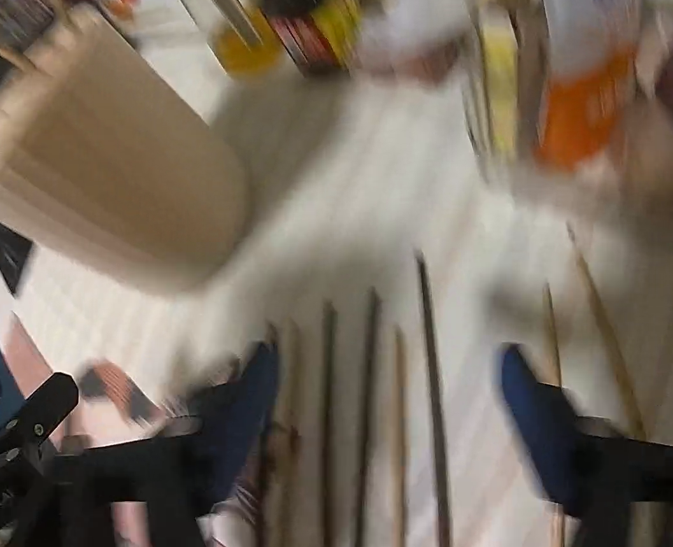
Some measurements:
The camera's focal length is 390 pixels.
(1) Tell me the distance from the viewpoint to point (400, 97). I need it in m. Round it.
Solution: 0.31
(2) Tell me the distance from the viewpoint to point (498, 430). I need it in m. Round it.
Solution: 0.22
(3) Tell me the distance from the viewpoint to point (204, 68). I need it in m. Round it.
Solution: 0.42
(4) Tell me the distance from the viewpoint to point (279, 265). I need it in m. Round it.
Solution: 0.30
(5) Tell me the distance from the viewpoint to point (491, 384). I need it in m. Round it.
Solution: 0.23
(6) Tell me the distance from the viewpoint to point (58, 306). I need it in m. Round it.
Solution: 0.40
